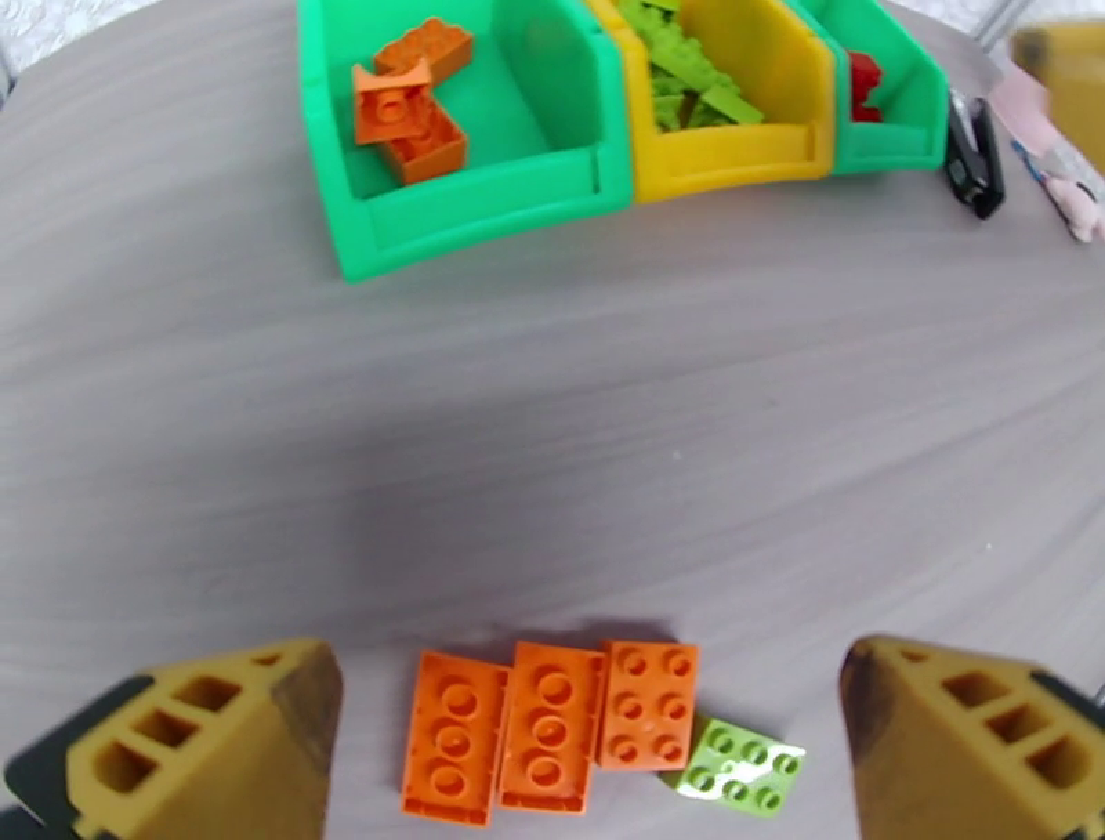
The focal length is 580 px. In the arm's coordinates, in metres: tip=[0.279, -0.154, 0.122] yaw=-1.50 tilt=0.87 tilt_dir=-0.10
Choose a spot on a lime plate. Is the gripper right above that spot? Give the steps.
Lime plate: at (732, 763)
Spot straight below the gripper: (522, 651)
Error right in the picture: about 0.076 m
Error up in the picture: about -0.047 m
Picture right, in the arm's axes = (cos(yaw), sin(yaw)) = (cos(-1.50), sin(-1.50)) = (0.071, -0.997)
Picture up, in the arm's axes = (-sin(yaw), cos(yaw)) = (0.997, 0.071)
Move = error right * picture right + error up * picture up = 0.076 * (0.071, -0.997) + (-0.047) * (0.997, 0.071) = (-0.041, -0.079) m
Goal = tip + move = (0.279, -0.154) + (-0.041, -0.079) = (0.238, -0.233) m
Distance to move = sqrt((-0.041)^2 + (-0.079)^2) = 0.089 m
Lined up (within 0.02 m)? 0.089 >= 0.02, so no
